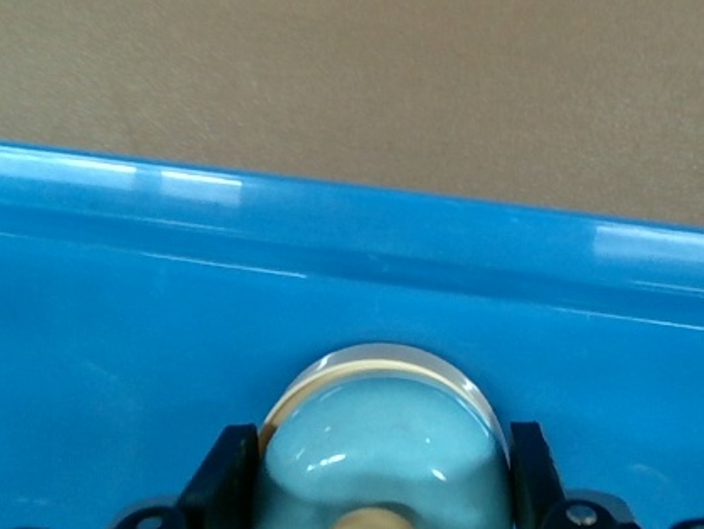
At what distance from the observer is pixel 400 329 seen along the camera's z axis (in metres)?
0.171

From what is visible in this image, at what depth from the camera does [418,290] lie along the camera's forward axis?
0.554ft

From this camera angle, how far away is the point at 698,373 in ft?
0.519

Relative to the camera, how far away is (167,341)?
0.597ft

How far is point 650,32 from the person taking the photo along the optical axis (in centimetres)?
15.5

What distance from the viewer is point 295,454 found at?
14.5 cm

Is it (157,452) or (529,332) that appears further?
(157,452)

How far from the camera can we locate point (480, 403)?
6.21 inches

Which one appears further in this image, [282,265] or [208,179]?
[282,265]

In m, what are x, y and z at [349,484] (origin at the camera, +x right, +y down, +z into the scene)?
(0.000, 0.045, 0.140)

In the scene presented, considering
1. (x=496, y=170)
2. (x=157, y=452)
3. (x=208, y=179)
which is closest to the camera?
(x=208, y=179)

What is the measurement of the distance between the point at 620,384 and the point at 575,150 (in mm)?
61

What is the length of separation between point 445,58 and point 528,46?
0.022m

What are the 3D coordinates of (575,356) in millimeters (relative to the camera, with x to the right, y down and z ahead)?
(57, 24, 164)

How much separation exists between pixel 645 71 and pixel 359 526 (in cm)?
12.6

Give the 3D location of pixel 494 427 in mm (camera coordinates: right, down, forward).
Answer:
(34, 39, 156)

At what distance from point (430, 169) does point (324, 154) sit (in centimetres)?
2.8

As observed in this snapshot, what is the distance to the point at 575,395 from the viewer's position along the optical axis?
0.164 m

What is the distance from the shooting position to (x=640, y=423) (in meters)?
0.162

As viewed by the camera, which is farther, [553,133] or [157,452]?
[157,452]

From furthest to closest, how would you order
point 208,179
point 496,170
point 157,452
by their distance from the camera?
point 157,452, point 496,170, point 208,179

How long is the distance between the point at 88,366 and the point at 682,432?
157mm
